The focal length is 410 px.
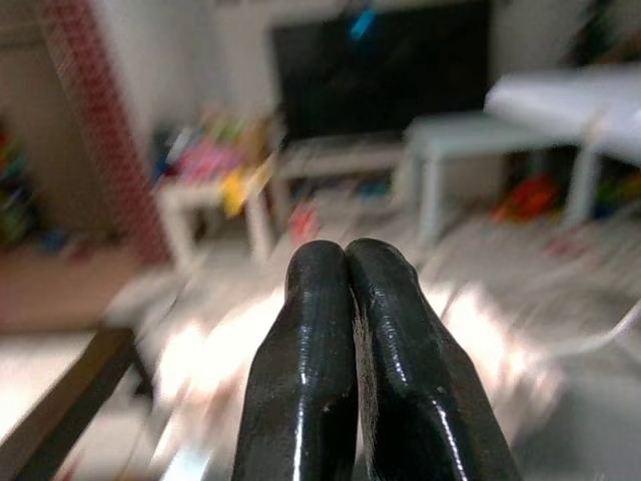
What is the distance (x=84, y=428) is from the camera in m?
0.60

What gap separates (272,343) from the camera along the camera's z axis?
0.210 ft

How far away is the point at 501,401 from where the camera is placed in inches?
13.35

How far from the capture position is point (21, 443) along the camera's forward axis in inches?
20.59

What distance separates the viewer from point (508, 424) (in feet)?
1.11

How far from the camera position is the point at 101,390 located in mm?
630

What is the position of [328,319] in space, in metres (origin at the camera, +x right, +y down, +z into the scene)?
(0.001, 0.013, 0.066)

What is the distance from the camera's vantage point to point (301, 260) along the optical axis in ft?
0.29

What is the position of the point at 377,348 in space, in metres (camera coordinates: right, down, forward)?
(0.008, 0.017, 0.063)

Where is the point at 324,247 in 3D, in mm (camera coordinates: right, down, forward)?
(0, 2, 92)

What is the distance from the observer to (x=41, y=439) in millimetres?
526

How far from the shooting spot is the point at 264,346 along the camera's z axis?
6.5 cm
